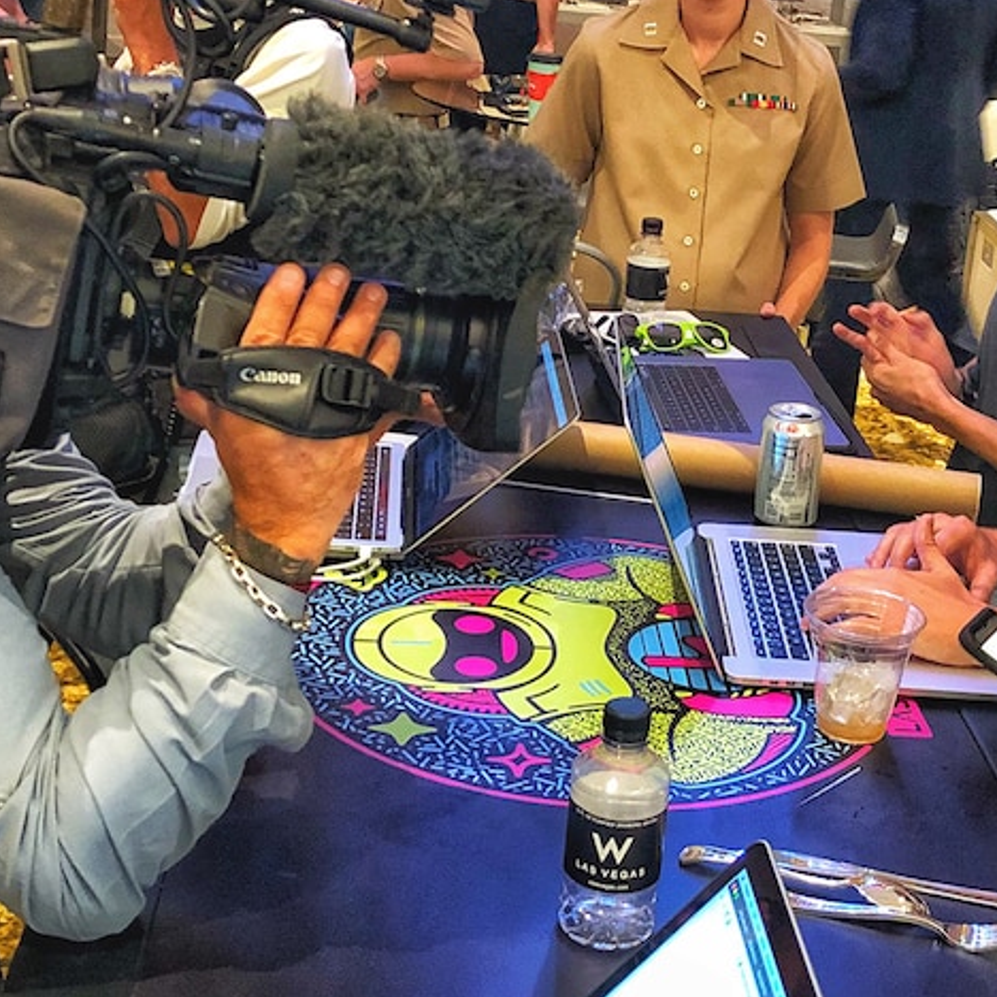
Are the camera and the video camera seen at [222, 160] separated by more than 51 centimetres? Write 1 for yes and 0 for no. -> 1
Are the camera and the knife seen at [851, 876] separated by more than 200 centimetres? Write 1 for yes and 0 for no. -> 0
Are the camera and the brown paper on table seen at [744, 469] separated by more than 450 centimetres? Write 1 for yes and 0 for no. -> 0
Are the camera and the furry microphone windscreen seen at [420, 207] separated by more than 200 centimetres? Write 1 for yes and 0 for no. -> 0
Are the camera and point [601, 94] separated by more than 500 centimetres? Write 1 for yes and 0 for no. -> 0
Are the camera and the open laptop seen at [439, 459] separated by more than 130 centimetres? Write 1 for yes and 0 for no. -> 1
